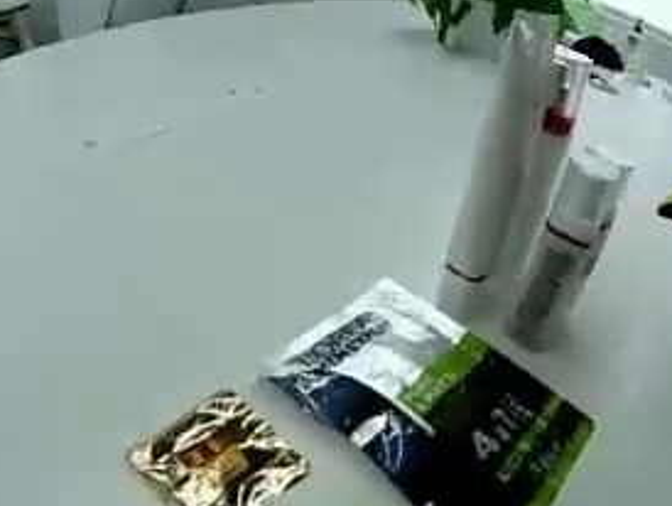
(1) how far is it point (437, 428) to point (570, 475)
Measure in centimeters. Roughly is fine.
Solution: 8 cm
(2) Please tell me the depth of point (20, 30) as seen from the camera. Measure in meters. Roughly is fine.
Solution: 2.06 m
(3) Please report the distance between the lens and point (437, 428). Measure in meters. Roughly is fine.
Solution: 0.25 m
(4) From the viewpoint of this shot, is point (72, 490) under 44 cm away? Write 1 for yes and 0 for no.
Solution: 1
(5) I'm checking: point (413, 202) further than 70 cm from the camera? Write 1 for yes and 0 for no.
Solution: 0
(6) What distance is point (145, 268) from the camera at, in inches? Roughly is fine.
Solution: 13 in
